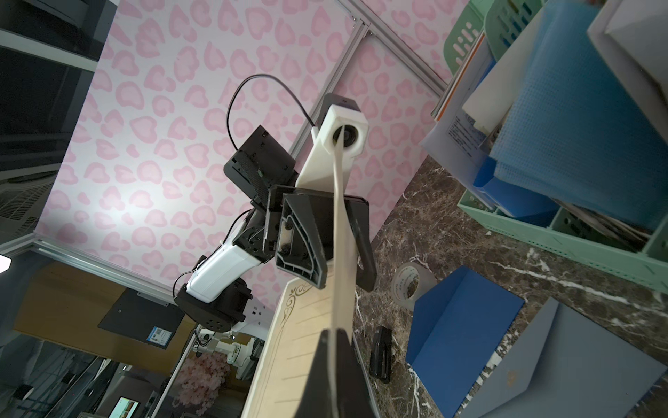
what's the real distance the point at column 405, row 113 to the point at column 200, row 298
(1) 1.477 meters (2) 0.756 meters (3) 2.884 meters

2

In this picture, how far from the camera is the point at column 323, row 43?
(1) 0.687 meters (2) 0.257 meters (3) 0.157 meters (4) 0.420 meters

1

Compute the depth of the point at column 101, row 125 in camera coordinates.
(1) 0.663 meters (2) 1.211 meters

1

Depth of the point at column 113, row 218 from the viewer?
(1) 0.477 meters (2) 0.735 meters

2

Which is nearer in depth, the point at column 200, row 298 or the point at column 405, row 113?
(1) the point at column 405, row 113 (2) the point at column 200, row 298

2

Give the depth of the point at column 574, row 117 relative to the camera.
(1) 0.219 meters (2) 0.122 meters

1

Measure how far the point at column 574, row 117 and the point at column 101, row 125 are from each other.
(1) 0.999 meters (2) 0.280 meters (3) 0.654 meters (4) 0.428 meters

1

